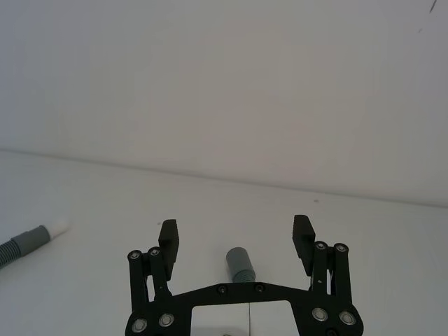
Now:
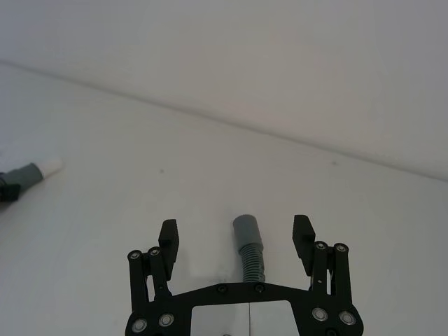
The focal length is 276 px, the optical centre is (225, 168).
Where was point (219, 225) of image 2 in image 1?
[214, 263]
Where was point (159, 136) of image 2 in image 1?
[155, 194]
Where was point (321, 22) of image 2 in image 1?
[278, 86]
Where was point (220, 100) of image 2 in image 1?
[207, 159]
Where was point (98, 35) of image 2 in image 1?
[99, 118]
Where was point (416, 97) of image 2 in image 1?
[370, 135]
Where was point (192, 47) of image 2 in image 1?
[178, 118]
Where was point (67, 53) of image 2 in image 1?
[72, 136]
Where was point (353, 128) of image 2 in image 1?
[325, 168]
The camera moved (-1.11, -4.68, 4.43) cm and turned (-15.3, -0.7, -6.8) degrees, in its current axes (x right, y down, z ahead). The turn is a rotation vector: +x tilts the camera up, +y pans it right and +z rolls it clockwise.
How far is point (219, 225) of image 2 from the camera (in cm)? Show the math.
Same point in image 1: (214, 263)
Lens distortion: small
With the camera's turn undone = (214, 263) rotated by (15.3, 0.7, 6.8) degrees = (212, 184)
Disparity in y = 184 - 225 = -41 px
Pixels from centre = 184 - 168 = 16 px
Depth = (focal length * move down - pixels from centre * move ahead) / disparity = (276 * (-4.68) - 16 * 4.43) / (-41) = (-1291.68 - 70.88) / (-41) = -1362.56 / (-41) = 33.2 cm
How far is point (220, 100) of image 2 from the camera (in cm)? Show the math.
Same point in image 1: (207, 159)
Lens distortion: small
With the camera's turn undone = (207, 159) rotated by (15.3, 0.7, 6.8) degrees = (215, 81)
Disparity in y = 81 - 100 = -19 px
Pixels from centre = 81 - 168 = -87 px
Depth = (focal length * move down - pixels from centre * move ahead) / disparity = (276 * (-4.68) - (-87) * 4.43) / (-19) = (-1291.68 - (-385.41)) / (-19) = -906.27 / (-19) = 47.7 cm
